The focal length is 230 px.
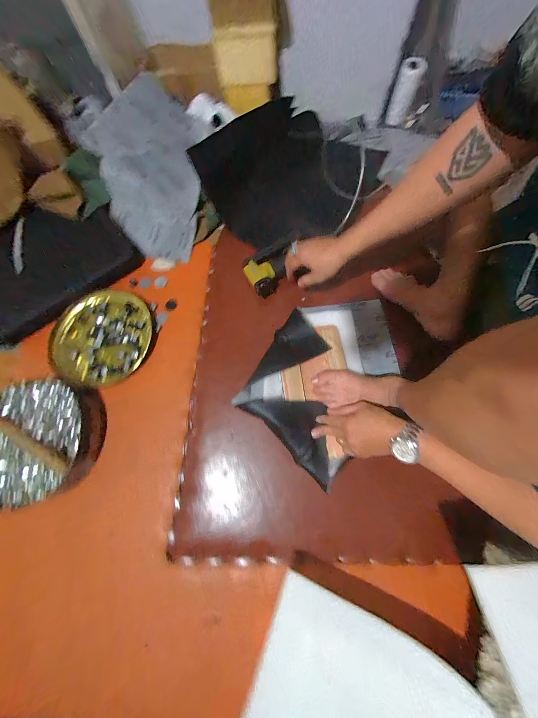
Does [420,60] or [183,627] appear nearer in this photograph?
[183,627]

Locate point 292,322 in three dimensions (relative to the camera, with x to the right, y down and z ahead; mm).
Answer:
(57, -86, 560)

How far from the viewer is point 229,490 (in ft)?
1.61

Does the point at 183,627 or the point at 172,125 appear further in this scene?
the point at 172,125

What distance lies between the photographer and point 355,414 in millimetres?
421

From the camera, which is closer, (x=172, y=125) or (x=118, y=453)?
(x=118, y=453)

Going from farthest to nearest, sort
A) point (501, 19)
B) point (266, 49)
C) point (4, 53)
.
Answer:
point (4, 53)
point (501, 19)
point (266, 49)

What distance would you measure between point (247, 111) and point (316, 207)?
30.9 cm

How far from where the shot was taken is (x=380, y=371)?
0.56 m

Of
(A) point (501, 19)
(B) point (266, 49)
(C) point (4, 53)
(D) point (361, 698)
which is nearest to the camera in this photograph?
(D) point (361, 698)

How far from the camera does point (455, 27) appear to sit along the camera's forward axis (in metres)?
0.63

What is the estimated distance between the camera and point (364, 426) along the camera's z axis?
409mm

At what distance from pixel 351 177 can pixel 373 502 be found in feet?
2.89

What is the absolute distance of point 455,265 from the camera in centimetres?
47.3

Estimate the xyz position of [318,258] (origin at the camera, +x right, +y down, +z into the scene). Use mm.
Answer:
(100, -203, 477)

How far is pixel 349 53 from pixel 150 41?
594 mm

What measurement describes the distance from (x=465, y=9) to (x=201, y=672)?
1572 millimetres

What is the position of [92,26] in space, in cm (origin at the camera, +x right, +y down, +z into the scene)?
(-46.6, -87.5, 61.8)

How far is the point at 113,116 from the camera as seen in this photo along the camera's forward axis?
60.4 centimetres

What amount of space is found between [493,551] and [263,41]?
114.2 centimetres

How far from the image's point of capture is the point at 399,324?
551 millimetres

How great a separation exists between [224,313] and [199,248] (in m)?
0.23

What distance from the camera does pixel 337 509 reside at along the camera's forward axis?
19.81 inches
